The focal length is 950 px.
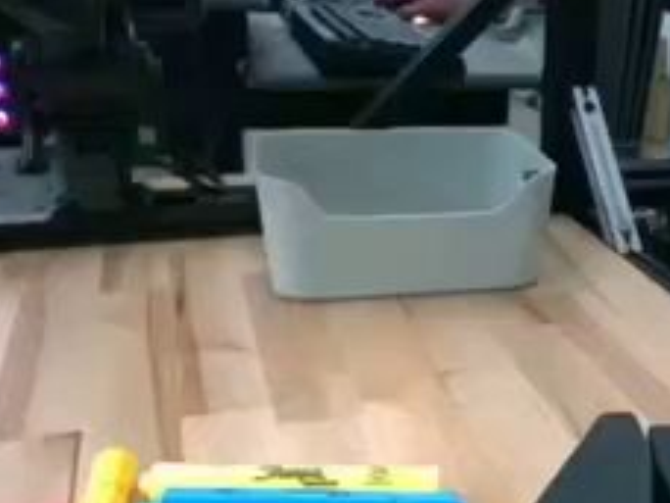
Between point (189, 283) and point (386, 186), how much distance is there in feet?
0.53

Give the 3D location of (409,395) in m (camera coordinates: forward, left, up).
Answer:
(0.379, -0.030, -0.057)

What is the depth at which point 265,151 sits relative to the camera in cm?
59.1

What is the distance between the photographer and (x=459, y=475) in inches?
13.23

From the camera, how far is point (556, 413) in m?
0.36

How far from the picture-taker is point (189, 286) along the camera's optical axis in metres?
0.47

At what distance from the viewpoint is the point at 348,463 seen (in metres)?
0.35

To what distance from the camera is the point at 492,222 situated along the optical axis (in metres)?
0.48

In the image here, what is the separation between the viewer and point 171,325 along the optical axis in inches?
17.37

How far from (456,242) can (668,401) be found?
0.15 m

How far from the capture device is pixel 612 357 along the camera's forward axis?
39.1 cm

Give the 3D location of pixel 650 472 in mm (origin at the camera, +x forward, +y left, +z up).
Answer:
(85, -29, -21)

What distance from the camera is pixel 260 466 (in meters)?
0.34

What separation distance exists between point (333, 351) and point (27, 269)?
0.559 ft

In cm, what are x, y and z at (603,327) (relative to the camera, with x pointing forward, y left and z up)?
(41.6, -12.0, -3.4)
